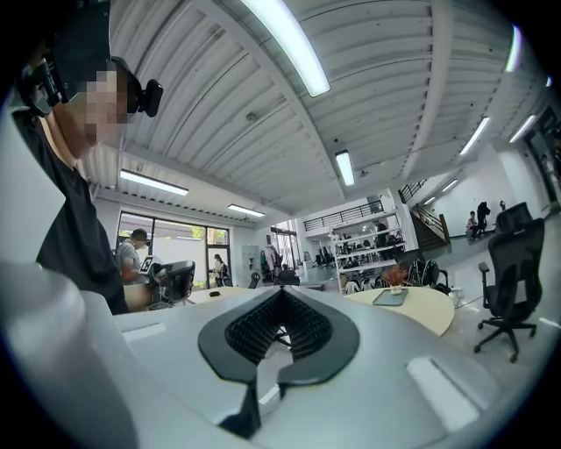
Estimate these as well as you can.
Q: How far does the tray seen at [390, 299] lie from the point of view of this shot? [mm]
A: About 774 mm.
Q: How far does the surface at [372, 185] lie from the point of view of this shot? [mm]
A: About 3529 mm.
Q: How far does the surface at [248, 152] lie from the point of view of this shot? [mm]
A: About 1919 mm.
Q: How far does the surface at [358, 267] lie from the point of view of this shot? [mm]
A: About 3145 mm.
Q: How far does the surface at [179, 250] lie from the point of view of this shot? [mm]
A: About 3364 mm.
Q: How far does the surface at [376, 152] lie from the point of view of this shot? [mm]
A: About 2177 mm.
